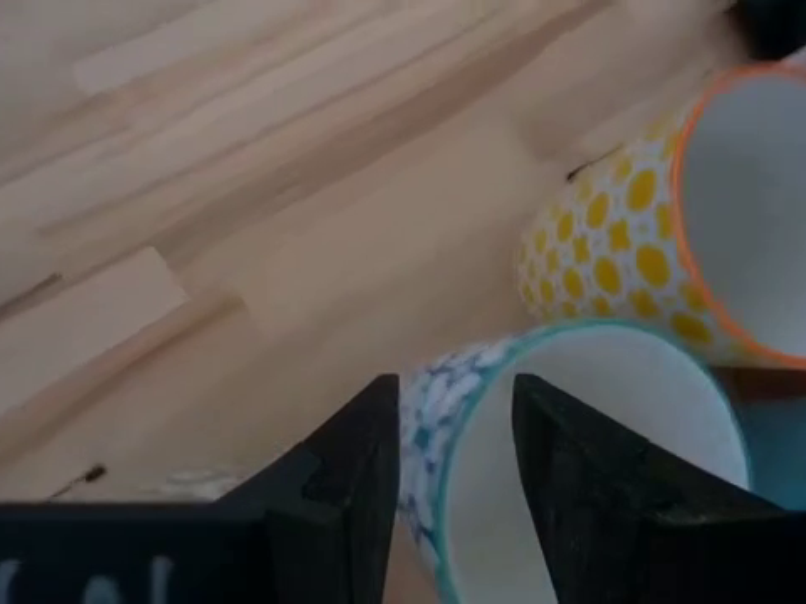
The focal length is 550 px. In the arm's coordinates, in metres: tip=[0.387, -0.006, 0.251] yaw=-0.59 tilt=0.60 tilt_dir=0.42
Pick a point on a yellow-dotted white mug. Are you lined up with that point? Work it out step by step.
Yellow-dotted white mug: pixel (694, 262)
Where the gripper would land if it went straight down: (293, 394)
Error right in the picture ≈ 0.068 m
Error up in the picture ≈ 0.035 m
Picture right, in the arm's axes = (cos(yaw), sin(yaw)) = (cos(-0.59), sin(-0.59)) = (0.831, -0.556)
Picture up, in the arm's axes = (-sin(yaw), cos(yaw)) = (0.556, 0.831)
Move = error right · picture right + error up · picture up = 0.068 · (0.831, -0.556) + 0.035 · (0.556, 0.831) = (0.076, -0.009) m
New position = tip + move = (0.387, -0.006) + (0.076, -0.009) = (0.463, -0.015) m
Distance to move = √(0.076² + (-0.009)²) = 0.077 m
Lined up (within 0.02 m)? 0.077 ≥ 0.02, so no
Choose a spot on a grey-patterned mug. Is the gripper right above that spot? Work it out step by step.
Grey-patterned mug: pixel (603, 359)
Where the gripper would land if it went straight down: (293, 394)
Error right in the picture ≈ 0.057 m
Error up in the picture ≈ 0.010 m
Picture right, in the arm's axes = (cos(yaw), sin(yaw)) = (cos(-0.59), sin(-0.59)) = (0.831, -0.556)
Picture up, in the arm's axes = (-sin(yaw), cos(yaw)) = (0.556, 0.831)
Move = error right · picture right + error up · picture up = 0.057 · (0.831, -0.556) + 0.010 · (0.556, 0.831) = (0.053, -0.023) m
New position = tip + move = (0.387, -0.006) + (0.053, -0.023) = (0.440, -0.029) m
Distance to move = √(0.053² + (-0.023)²) = 0.058 m
Lined up (within 0.02 m)? 0.058 ≥ 0.02, so no
